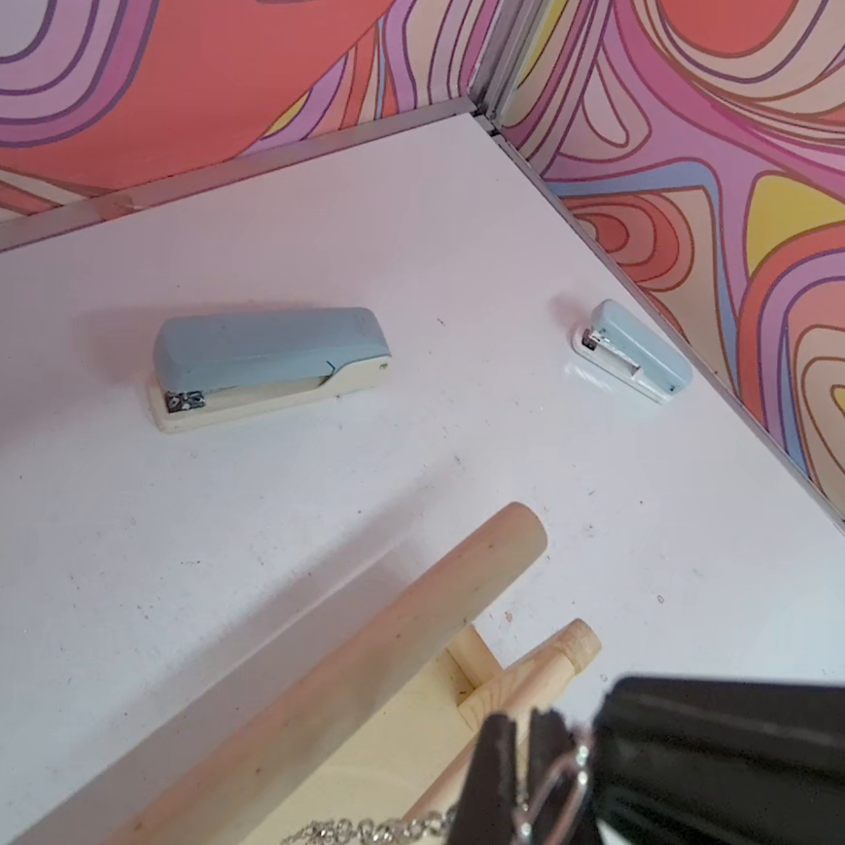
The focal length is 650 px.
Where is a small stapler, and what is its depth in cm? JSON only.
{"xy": [236, 365], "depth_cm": 38.8}
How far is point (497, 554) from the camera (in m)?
0.185
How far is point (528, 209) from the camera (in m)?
0.656
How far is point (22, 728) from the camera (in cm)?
31.2
